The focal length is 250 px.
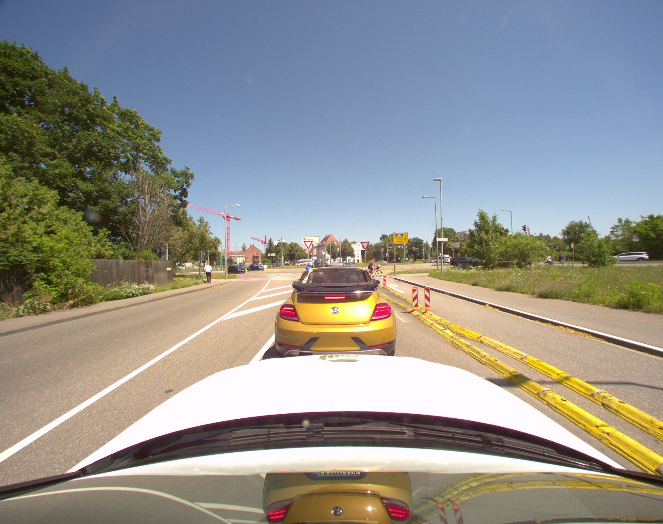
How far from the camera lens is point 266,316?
713 cm

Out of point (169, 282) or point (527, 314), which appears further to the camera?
point (169, 282)

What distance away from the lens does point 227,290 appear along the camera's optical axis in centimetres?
1650

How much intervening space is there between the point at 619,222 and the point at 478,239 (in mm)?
46852

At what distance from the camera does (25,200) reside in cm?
1171

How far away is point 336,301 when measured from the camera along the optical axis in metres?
3.53

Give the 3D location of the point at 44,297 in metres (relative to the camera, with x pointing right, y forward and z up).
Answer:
(-10.71, 9.12, -1.34)

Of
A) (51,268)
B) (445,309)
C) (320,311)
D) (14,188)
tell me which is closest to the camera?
(320,311)

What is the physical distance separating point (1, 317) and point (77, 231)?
633 centimetres

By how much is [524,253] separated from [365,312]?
2601 cm

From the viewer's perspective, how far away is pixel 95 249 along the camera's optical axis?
506 inches

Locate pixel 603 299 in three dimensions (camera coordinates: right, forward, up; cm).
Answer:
(745, 692, -107)

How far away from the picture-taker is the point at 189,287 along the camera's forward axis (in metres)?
18.5

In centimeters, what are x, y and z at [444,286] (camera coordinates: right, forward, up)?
(575, 1316, -137)

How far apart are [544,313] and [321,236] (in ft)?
69.4

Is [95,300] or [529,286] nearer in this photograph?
[529,286]

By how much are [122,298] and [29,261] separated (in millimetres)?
3965

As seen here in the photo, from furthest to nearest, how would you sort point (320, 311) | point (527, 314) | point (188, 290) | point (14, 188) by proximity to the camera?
1. point (188, 290)
2. point (14, 188)
3. point (527, 314)
4. point (320, 311)

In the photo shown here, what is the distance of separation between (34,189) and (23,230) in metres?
2.64

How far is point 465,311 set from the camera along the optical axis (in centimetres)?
742

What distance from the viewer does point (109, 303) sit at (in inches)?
438

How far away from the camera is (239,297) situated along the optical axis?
39.4 ft

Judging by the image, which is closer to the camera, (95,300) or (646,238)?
(95,300)
